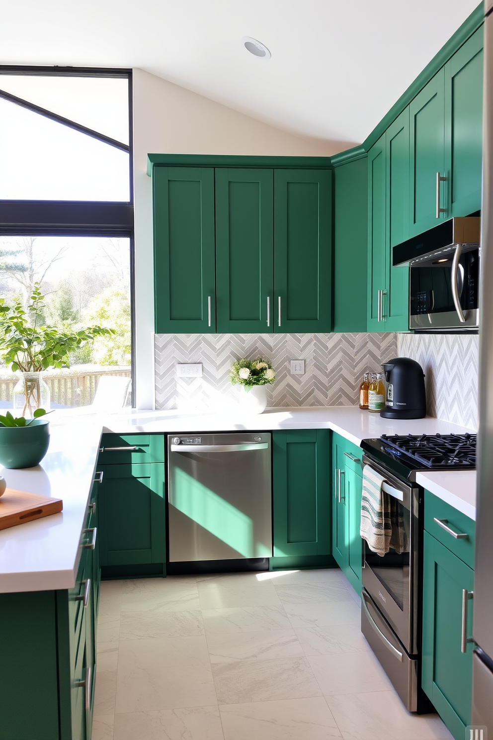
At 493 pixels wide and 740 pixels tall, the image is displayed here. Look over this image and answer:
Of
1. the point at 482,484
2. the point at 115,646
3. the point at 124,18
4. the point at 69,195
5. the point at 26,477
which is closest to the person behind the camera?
the point at 482,484

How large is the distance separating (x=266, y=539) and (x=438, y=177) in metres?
2.07

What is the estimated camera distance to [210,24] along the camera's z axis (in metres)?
2.85

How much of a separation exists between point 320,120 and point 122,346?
187 centimetres

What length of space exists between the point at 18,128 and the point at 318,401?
2.60 m

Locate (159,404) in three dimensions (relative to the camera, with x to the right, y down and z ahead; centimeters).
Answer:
(-57, 22, 374)

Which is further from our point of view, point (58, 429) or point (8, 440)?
point (58, 429)

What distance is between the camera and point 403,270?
2816mm

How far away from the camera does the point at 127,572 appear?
10.7ft

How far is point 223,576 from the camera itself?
3.28 metres

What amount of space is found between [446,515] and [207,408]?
7.09 ft

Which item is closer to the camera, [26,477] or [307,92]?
[26,477]

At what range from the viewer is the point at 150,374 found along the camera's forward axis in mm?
3734

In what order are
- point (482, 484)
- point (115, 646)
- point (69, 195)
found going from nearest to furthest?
1. point (482, 484)
2. point (115, 646)
3. point (69, 195)

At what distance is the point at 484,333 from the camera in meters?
1.03

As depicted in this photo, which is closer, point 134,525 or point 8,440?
point 8,440

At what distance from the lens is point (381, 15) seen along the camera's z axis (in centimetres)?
237

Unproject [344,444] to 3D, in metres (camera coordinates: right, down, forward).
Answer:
(0.51, 0.39, 2.99)

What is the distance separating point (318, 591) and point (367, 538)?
0.91 meters

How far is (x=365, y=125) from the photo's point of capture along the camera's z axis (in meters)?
3.31

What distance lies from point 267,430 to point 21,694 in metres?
2.13

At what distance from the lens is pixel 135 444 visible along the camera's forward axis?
125 inches

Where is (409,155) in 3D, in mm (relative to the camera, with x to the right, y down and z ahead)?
(746, -983, 2639)
